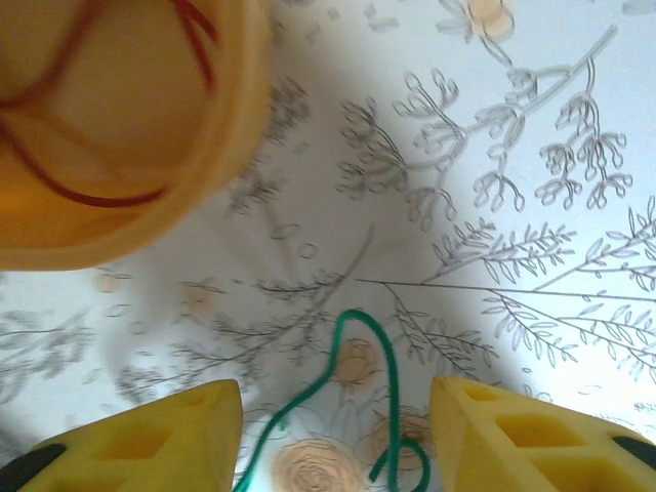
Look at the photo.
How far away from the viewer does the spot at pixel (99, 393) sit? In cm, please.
17.3 cm, roughly.
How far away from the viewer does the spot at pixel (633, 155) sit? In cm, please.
13.3 cm, roughly.
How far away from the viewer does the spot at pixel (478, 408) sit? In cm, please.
7.5 cm, roughly.
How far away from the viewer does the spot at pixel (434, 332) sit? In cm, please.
15.2 cm, roughly.
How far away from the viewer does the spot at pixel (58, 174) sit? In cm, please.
15.3 cm, roughly.
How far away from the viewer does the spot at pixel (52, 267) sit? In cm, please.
9.2 cm, roughly.
